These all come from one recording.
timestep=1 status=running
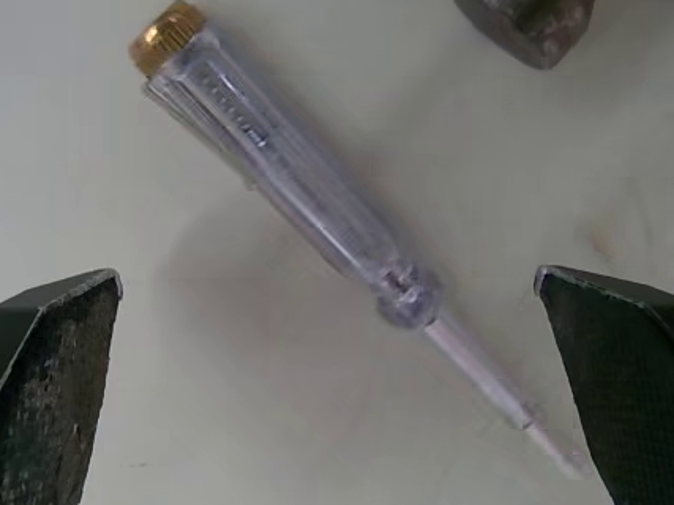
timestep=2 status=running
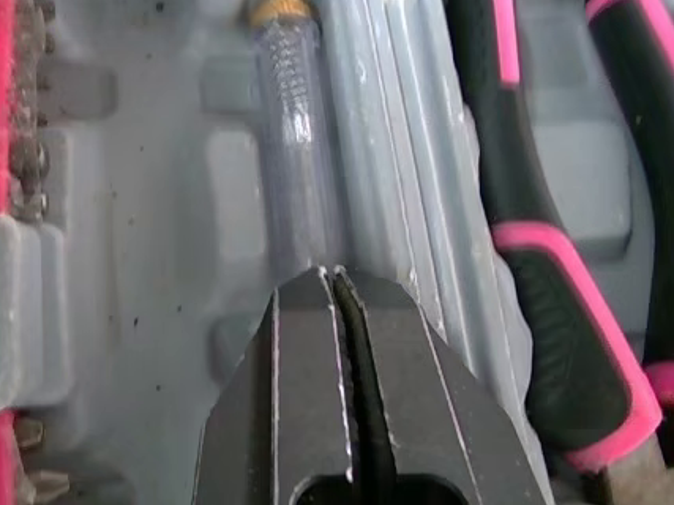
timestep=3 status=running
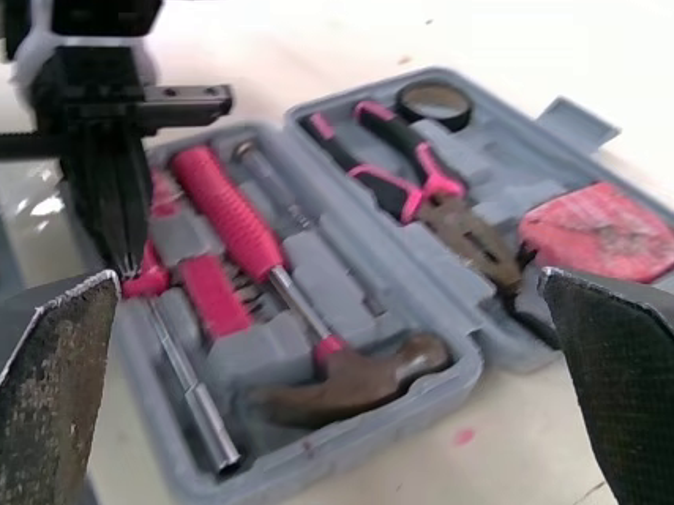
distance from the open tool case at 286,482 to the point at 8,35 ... 25cm.
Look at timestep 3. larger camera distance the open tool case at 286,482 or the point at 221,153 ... The point at 221,153.
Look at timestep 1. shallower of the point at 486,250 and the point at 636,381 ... The point at 636,381.
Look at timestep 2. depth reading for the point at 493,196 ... 11cm.
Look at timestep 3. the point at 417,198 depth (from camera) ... 30cm.
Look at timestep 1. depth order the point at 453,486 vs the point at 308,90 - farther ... The point at 453,486.
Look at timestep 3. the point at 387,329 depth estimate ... 25cm.
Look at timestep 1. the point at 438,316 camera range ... 12cm.
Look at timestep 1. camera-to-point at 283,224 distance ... 11cm.
